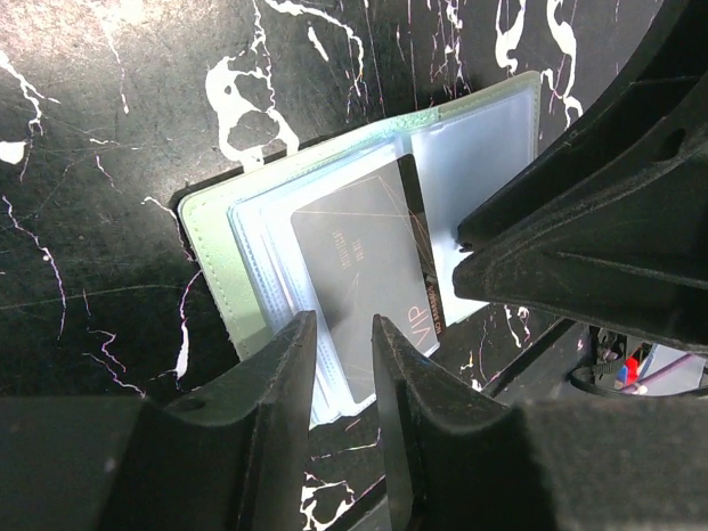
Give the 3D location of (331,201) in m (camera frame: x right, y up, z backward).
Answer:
(-0.008, 0.021, -0.149)

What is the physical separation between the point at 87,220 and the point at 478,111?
0.14 meters

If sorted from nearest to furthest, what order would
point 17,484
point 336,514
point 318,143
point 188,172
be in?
1. point 17,484
2. point 188,172
3. point 318,143
4. point 336,514

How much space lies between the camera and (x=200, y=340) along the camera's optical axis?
0.14 meters

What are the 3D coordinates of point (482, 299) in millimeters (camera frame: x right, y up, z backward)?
(47, -12, -165)

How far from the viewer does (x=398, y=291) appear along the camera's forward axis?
0.578 ft

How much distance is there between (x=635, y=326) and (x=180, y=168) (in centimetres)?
14.9

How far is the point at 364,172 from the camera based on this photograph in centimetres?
15.4

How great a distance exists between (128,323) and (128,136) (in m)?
0.05

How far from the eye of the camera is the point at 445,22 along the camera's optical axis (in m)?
0.17

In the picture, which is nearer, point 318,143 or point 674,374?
point 318,143

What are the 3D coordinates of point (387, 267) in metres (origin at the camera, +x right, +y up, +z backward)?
(0.012, -0.001, -0.170)

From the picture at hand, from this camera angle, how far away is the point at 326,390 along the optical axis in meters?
0.17

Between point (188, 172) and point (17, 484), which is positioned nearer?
point (17, 484)

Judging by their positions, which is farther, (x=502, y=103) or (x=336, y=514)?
(x=336, y=514)

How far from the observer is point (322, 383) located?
167mm

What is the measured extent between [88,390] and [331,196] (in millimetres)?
94

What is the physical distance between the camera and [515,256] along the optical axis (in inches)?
5.93

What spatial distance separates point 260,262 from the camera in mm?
143

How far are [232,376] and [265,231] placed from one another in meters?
0.06

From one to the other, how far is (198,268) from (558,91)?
0.654ft

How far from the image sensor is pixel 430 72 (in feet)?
0.57

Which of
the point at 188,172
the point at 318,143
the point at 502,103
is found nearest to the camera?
the point at 188,172
